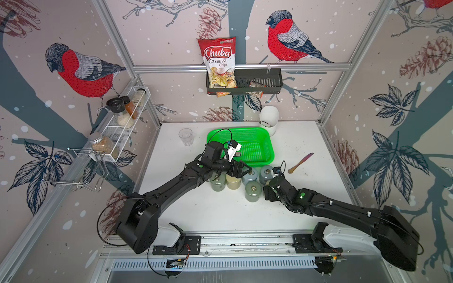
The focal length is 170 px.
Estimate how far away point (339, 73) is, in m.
1.02
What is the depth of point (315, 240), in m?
0.66
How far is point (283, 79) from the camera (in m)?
1.05
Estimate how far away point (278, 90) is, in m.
0.92
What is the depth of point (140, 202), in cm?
45.4
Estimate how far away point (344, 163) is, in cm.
104.6
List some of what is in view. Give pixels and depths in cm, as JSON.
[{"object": "snack packet in basket", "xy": [252, 84], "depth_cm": 92.5}, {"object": "pale spice jar", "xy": [138, 98], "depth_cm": 85.1}, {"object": "white cylindrical device", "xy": [270, 115], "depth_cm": 109.1}, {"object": "Chuba cassava chips bag", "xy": [221, 73], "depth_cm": 87.3}, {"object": "white wire spice rack", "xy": [137, 97], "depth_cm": 85.4}]
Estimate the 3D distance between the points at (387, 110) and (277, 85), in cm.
50.0
